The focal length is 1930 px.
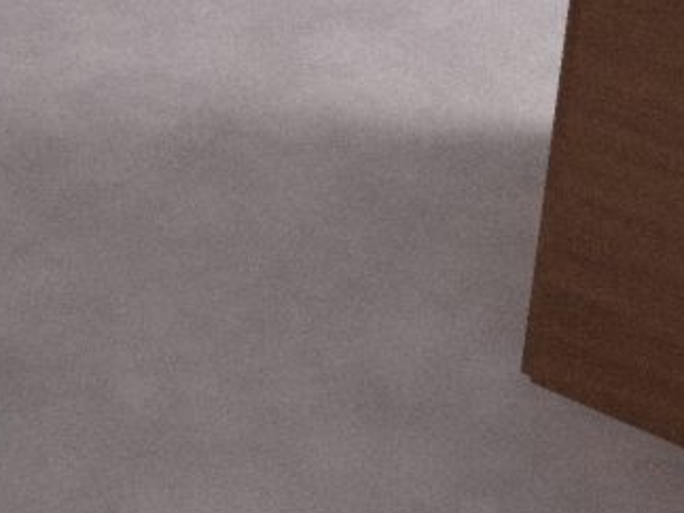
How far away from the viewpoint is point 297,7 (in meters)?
1.115

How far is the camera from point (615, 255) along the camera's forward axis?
2.581ft

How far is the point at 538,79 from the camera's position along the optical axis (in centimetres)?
105.9

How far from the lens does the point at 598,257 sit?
2.599ft

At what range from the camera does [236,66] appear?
105.7cm

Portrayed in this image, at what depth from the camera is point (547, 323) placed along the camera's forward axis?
0.824 metres

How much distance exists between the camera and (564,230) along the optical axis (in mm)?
795

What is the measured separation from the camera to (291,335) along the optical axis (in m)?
0.865
